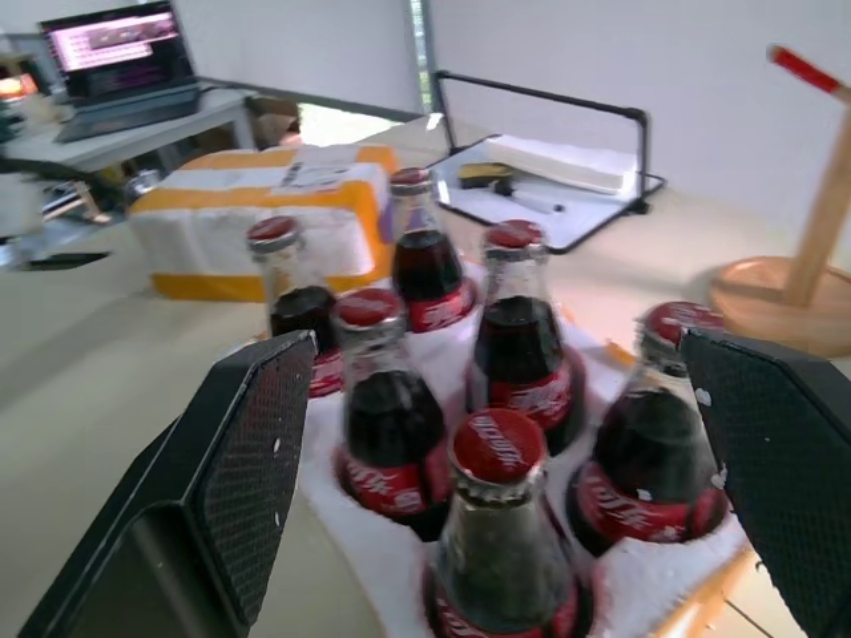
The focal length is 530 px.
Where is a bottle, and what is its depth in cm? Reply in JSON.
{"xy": [394, 464], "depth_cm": 21.7}
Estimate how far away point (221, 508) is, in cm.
6.3
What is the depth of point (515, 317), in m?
0.239
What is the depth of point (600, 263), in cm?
50.7
